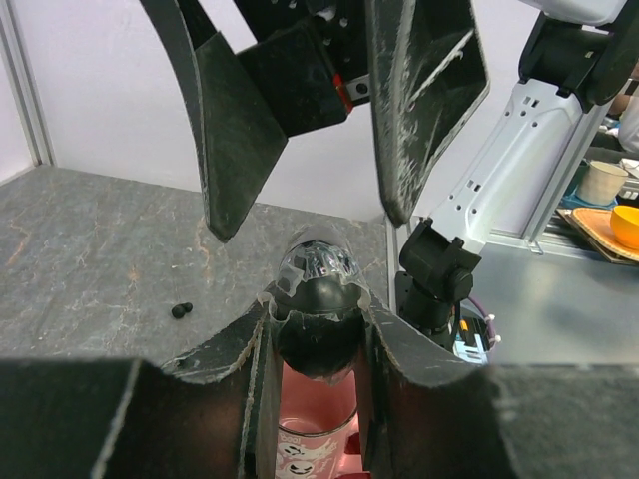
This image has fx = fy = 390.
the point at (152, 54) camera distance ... 68.7cm
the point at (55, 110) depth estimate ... 76.0cm
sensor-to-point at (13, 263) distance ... 53.7cm
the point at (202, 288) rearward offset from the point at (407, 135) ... 42.5cm
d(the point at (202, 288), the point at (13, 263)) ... 26.2cm
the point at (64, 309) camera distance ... 48.4cm
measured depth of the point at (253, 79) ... 19.6cm
